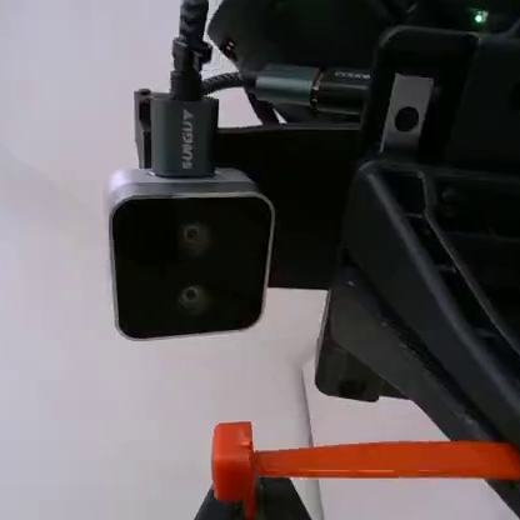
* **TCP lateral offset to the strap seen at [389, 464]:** right 2.0 cm
